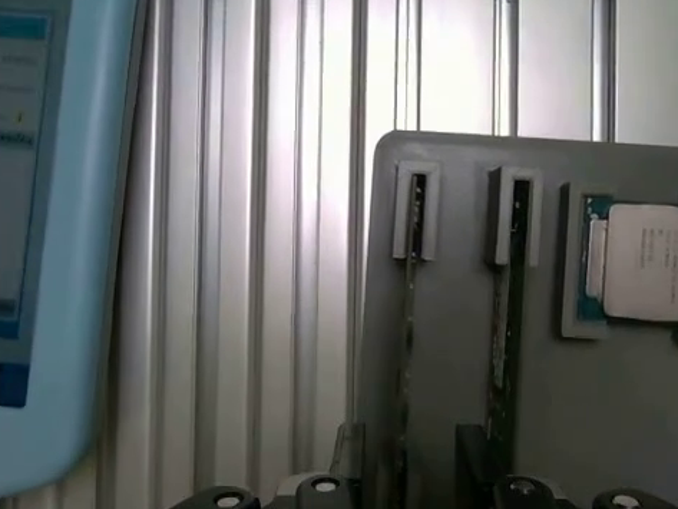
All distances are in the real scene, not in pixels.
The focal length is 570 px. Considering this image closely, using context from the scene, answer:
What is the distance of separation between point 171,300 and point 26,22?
115mm

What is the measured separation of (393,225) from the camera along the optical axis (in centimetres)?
21.9

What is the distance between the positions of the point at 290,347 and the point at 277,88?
105mm

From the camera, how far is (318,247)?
228mm

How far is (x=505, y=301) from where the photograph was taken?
0.662 ft

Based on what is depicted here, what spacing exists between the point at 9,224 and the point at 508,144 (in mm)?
185

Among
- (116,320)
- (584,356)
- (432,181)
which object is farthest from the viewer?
(116,320)

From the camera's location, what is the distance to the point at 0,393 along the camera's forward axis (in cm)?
20.1

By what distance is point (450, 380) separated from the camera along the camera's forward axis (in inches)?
8.56

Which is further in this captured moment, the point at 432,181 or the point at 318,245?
the point at 318,245

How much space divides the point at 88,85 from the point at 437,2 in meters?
0.137

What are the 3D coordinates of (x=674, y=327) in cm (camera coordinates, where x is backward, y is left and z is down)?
(-21.0, -12.9, 2.8)

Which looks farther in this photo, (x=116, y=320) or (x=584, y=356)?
(x=116, y=320)

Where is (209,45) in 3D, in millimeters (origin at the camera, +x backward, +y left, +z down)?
(-232, 53, -87)

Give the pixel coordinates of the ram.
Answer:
(410, 351)

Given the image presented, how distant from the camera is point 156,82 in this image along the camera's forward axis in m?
0.231

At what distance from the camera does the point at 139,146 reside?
9.12 inches

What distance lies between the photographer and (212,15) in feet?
0.763
